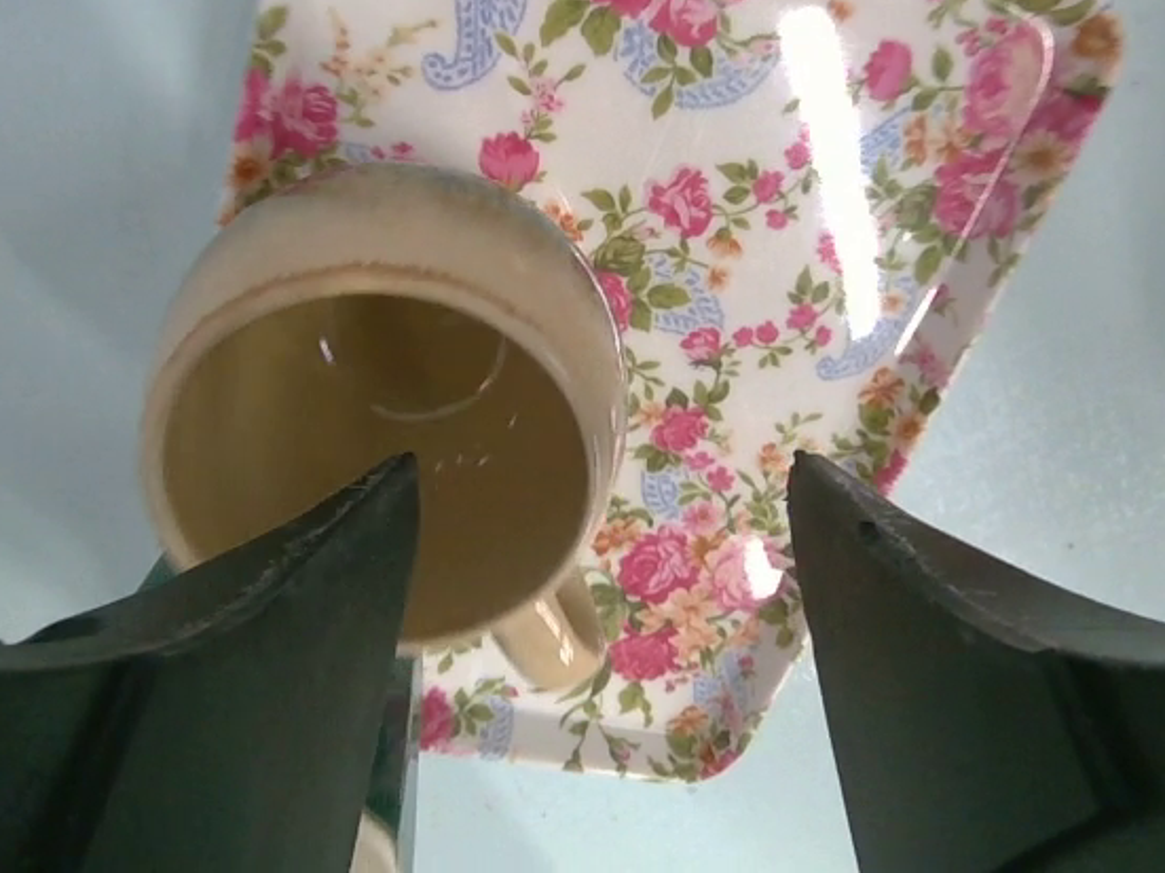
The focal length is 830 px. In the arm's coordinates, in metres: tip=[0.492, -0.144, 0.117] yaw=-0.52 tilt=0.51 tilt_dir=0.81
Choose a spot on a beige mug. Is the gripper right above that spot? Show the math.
Beige mug: pixel (383, 311)
Spot straight below the gripper: (597, 443)
Gap right in the picture ≈ -0.050 m
Gap up in the picture ≈ 0.003 m
Picture right, in the arm's axes = (cos(yaw), sin(yaw)) = (cos(-0.52), sin(-0.52)) = (0.868, -0.497)
Picture up, in the arm's axes = (-sin(yaw), cos(yaw)) = (0.497, 0.868)
Move = gap right * picture right + gap up * picture up = -0.050 * (0.868, -0.497) + 0.003 * (0.497, 0.868) = (-0.042, 0.027) m
Target = tip + move = (0.492, -0.144) + (-0.042, 0.027) = (0.450, -0.117) m
Length of the move = sqrt((-0.042)^2 + 0.027^2) = 0.050 m
Lined up (within 0.02 m)? 0.050 >= 0.02, so no
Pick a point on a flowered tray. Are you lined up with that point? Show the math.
Flowered tray: pixel (802, 102)
Spot straight below the gripper: (597, 443)
Gap right in the picture ≈ 0.068 m
Gap up in the picture ≈ 0.055 m
Picture right, in the arm's axes = (cos(yaw), sin(yaw)) = (cos(-0.52), sin(-0.52)) = (0.868, -0.497)
Picture up, in the arm's axes = (-sin(yaw), cos(yaw)) = (0.497, 0.868)
Move = gap right * picture right + gap up * picture up = 0.068 * (0.868, -0.497) + 0.055 * (0.497, 0.868) = (0.086, 0.014) m
Target = tip + move = (0.492, -0.144) + (0.086, 0.014) = (0.578, -0.130) m
Length of the move = sqrt(0.086^2 + 0.014^2) = 0.087 m
Lined up (within 0.02 m)? 0.087 >= 0.02, so no
